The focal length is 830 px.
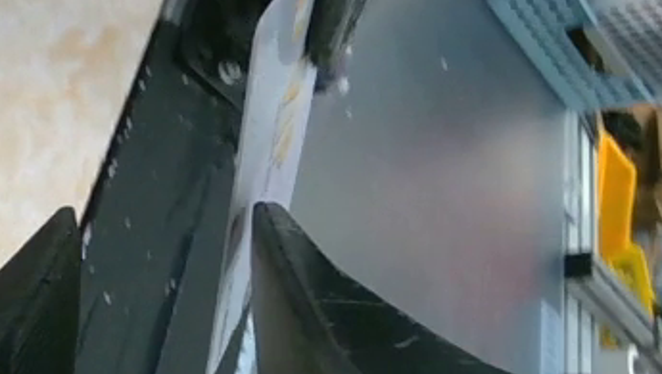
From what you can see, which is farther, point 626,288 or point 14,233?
point 626,288

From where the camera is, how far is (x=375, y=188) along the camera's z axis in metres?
0.603

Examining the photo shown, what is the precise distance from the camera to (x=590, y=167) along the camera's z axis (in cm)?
96.1

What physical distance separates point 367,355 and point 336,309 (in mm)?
13

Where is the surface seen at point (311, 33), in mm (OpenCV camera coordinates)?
(-4, -29, 157)

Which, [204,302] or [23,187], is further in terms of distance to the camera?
[204,302]

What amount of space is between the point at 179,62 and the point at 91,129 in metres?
0.078

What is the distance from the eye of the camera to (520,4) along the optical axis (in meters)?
0.817

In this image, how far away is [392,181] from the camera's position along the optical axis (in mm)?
625

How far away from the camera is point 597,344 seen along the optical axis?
2.918 ft

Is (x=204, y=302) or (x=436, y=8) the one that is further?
(x=436, y=8)

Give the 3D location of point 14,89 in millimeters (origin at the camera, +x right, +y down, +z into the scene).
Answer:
(-147, -45, 365)

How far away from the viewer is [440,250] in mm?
665

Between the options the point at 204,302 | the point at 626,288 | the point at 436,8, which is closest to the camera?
the point at 204,302

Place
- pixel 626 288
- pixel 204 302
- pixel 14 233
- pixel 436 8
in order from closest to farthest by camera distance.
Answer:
pixel 14 233, pixel 204 302, pixel 436 8, pixel 626 288

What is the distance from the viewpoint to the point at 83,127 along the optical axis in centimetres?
39.6

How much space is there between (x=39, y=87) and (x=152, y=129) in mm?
72

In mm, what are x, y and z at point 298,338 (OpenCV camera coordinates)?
(-4, 16, 91)

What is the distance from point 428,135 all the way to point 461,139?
0.057 meters

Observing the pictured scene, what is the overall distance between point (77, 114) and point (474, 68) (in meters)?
0.469

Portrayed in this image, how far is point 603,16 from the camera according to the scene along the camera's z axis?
31.49 inches

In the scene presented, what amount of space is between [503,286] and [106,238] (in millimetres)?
430

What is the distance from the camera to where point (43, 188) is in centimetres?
37.1
